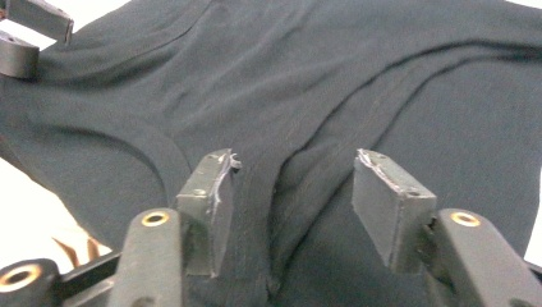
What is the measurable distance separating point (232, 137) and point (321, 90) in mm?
70

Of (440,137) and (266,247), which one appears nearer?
(266,247)

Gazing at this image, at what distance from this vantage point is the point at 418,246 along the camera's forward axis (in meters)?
0.07

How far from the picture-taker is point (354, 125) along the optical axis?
0.560ft

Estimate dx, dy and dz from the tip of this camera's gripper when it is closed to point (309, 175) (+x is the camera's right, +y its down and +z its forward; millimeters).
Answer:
(13, 6, 42)

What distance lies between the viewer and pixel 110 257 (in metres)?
0.06

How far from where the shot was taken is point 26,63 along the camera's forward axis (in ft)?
0.70

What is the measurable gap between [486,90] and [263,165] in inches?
5.94

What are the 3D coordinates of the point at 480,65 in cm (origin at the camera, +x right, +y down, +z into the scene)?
(14.4, -6.0, 18.9)

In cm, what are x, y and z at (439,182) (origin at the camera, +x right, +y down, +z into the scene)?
(8.8, 1.5, 14.5)

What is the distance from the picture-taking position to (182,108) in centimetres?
19.4

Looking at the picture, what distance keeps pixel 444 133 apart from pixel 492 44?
3.78 inches

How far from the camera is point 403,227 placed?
7.0 centimetres

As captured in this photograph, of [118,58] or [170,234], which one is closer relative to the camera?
[170,234]

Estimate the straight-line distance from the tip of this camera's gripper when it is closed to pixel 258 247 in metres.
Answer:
0.04

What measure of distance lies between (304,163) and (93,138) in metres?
0.14

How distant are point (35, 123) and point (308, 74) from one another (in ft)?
0.64

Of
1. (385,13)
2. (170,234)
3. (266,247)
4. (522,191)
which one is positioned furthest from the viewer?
(385,13)

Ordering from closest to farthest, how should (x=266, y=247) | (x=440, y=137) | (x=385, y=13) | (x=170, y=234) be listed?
1. (x=170, y=234)
2. (x=266, y=247)
3. (x=440, y=137)
4. (x=385, y=13)

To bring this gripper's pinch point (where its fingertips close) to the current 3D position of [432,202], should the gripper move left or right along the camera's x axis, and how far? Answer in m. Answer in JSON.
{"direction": "right", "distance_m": 0.032}

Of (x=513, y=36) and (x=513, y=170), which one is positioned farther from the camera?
(x=513, y=36)

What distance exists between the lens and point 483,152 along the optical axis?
0.496 ft

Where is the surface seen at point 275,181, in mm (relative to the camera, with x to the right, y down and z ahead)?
(3, 15, 152)

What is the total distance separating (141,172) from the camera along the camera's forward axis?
0.16 meters

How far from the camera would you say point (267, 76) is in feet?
0.67

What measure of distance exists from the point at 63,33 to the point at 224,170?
9.13 inches

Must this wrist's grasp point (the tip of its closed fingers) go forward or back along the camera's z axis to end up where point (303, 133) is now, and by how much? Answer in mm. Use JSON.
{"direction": "forward", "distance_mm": 58}
